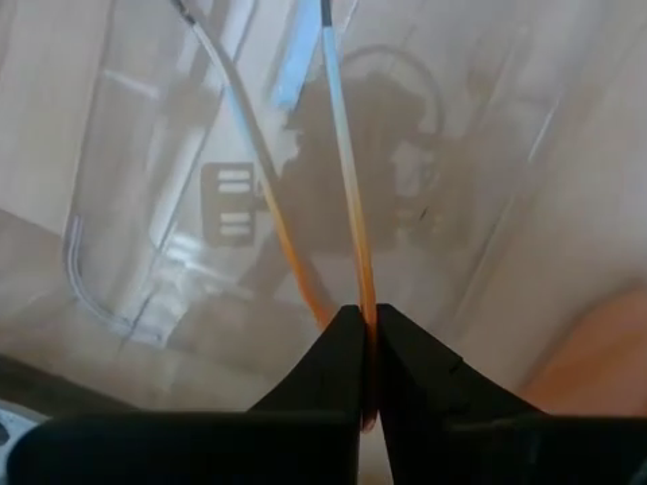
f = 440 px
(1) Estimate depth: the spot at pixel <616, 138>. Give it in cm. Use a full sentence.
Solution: The camera is separated from the spot at pixel <616, 138> by 15.3 cm.
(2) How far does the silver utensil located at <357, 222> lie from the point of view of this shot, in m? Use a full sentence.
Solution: The silver utensil located at <357, 222> lies at roughly 0.159 m from the camera.
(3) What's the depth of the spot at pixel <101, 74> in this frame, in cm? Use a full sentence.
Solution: The spot at pixel <101, 74> sits 14.5 cm from the camera.
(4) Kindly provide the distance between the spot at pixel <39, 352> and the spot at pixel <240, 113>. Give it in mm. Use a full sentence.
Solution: In the real scene, the spot at pixel <39, 352> and the spot at pixel <240, 113> are separated by 125 mm, point to point.
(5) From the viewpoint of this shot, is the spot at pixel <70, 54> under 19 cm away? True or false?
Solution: True
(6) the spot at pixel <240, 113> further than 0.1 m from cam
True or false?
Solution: True
